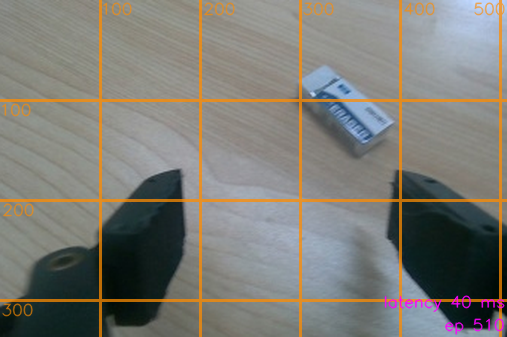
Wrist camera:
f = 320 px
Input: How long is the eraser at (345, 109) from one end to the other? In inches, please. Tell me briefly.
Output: Roughly 1.7 inches.
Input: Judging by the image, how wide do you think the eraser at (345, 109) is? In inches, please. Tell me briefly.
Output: Something like 0.8 inches.
